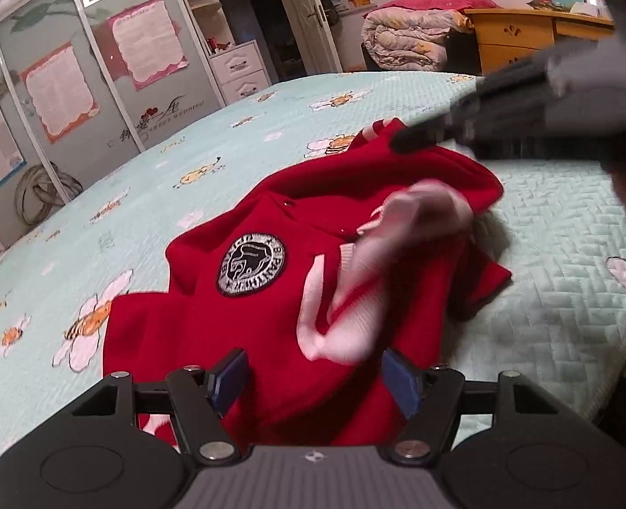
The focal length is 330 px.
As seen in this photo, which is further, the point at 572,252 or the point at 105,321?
the point at 105,321

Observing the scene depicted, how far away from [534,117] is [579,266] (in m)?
0.201

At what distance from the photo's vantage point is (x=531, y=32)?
3.054 feet

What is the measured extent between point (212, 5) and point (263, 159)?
8.051ft

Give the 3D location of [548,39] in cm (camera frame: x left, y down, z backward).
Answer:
(-96.4, -91.1, -88.7)

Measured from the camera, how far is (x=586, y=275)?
211mm

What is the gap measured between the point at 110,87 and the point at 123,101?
0.500 ft

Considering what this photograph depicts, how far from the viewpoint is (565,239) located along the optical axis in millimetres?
250

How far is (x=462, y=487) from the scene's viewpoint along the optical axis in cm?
4.5

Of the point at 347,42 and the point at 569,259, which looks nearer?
the point at 569,259

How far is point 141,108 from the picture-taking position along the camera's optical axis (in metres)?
1.966

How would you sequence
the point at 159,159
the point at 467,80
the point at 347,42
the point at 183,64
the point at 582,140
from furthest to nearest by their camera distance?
1. the point at 347,42
2. the point at 183,64
3. the point at 159,159
4. the point at 467,80
5. the point at 582,140

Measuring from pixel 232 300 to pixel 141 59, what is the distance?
2405 mm

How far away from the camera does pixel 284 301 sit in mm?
219

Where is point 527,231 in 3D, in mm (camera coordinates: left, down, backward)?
(-210, -25, -277)

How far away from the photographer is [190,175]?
753 millimetres

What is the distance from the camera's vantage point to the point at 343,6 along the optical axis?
233.6 cm
